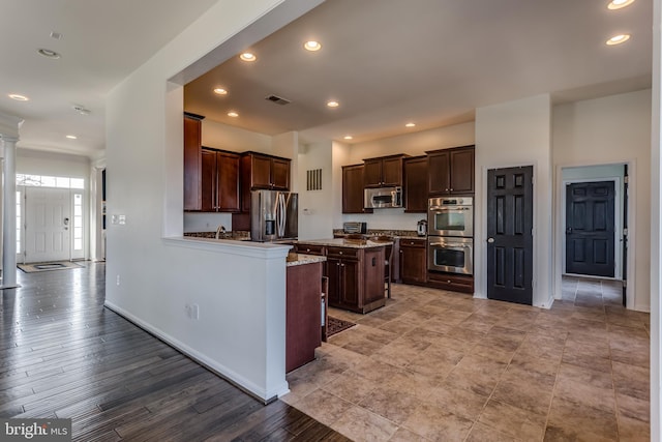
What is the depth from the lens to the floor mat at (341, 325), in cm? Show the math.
Edges: (328, 325), (355, 325)
Real size parallel to the image plane ≈ 31.7 cm
Size in pixels = 355 − 328 = 27 px
Focal length ≈ 320 px
Depth = focal length × real size ÷ size in pixels = 320 × 31.7 ÷ 27 = 375.7 cm
